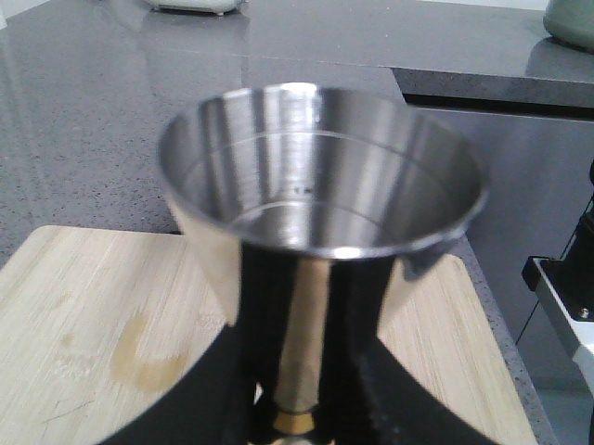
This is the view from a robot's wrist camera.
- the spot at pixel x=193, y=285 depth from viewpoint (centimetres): 26.8
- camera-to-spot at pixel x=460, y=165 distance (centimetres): 9.7
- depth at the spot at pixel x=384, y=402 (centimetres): 7.1
